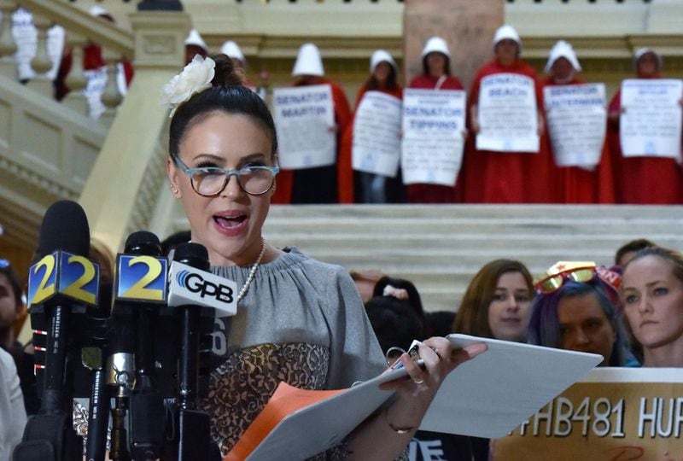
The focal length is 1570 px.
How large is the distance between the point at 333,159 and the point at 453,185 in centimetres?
111

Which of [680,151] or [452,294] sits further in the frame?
[680,151]

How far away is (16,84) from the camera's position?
12.3 metres

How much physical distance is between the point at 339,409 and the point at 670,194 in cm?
1103

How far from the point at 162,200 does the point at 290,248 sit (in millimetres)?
7184

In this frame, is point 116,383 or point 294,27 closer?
point 116,383

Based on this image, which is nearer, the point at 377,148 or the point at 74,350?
the point at 74,350

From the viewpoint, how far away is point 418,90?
13.0 m

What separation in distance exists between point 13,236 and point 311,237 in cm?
347

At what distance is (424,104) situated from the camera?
13.0m

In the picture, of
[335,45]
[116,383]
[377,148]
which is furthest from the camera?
[335,45]

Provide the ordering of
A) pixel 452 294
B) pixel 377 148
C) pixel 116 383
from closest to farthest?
pixel 116 383 → pixel 452 294 → pixel 377 148

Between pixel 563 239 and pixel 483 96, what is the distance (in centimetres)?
271

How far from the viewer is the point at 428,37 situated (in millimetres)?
15031

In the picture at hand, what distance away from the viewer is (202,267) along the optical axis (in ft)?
9.55

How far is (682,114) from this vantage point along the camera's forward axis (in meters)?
13.1

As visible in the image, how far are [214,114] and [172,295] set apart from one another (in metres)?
0.80

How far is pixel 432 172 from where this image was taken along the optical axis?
1307cm

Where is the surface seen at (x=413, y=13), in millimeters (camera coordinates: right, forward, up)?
(695, 15141, 2092)

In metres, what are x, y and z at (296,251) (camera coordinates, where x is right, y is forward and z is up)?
(-0.11, 3.75, -0.05)

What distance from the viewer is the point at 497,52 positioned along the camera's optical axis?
13719 millimetres

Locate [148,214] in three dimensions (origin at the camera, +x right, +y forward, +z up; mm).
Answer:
(-1298, 10602, 106)

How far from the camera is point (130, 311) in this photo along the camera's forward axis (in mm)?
2822
